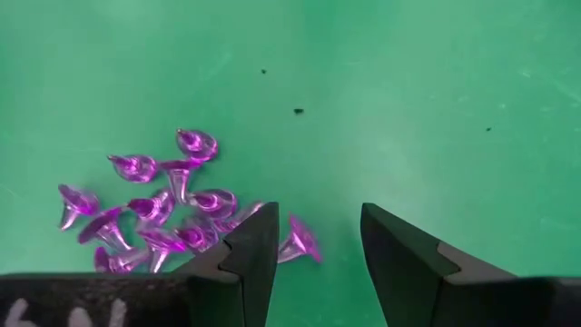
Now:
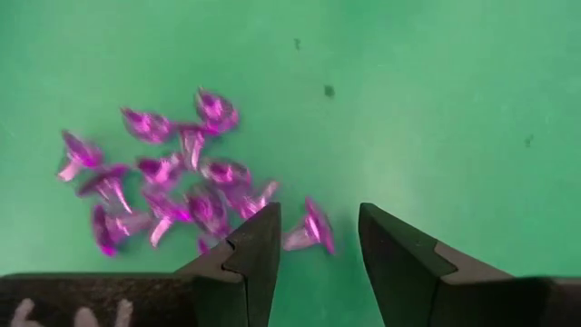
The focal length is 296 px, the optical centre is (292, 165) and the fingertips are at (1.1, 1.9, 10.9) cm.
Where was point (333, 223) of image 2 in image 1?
[318, 235]
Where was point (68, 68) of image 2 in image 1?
[55, 124]
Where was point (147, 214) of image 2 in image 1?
[145, 250]
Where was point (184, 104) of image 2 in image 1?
[166, 143]
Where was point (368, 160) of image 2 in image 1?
[347, 170]
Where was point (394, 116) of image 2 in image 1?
[367, 124]
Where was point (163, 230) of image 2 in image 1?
[161, 261]
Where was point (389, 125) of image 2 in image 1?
[364, 134]
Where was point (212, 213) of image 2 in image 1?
[205, 239]
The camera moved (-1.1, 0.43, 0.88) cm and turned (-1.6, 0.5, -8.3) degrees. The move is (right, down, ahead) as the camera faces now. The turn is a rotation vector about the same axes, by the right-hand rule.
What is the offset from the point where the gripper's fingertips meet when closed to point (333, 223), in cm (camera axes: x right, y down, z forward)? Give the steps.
In image 1: (318, 235)
Lens distortion: small
Without the rotation = (318, 235) rotated by (1.6, -0.5, 8.3) degrees = (306, 229)
Parallax in x = 306 - 333 = -27 px
Pixels from centre = 306 - 292 = 14 px
Depth = (focal length × move right - pixels from centre × move ahead) / parallax = (296 × (-1.1) - 14 × 0.88) / (-27) = (-325.6 - 12.32) / (-27) = -337.92 / (-27) = 12.5 cm
Right of the camera = (x - centre x) × depth / focal length = (333 - 292) × 12.5 / 296 = 1.7 cm
Down from the camera = (y - centre y) × depth / focal length = (223 - 165) × 12.5 / 296 = 2.4 cm
Offset = (right, down, depth) - fingertips = (1.7, 2.4, 12.5) - (1.1, 1.9, 10.9) = (0.6, 0.5, 1.6) cm
Is that point where the fingertips would close? maybe
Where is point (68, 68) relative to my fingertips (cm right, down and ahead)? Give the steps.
In image 1: (55, 124)
Lens distortion: small
Without the rotation = (55, 124) rotated by (1.6, -0.5, 8.3) degrees = (58, 81)
Parallax in y = 81 - 68 = 13 px
Pixels from centre = 81 - 165 = -84 px
Depth = (focal length × move down - pixels from centre × move ahead) / parallax = (296 × 0.43 - (-84) × 0.88) / 13 = (127.28 - (-73.92)) / 13 = 201.2 / 13 = 15.5 cm
Right of the camera ≈ -11.9 cm
Down from the camera ≈ -5.1 cm
Offset = (right, down, depth) - fingertips = (-11.9, -5.1, 15.5) - (1.1, 1.9, 10.9) = (-13.0, -7.0, 4.6) cm
Is that point where the fingertips would close? no
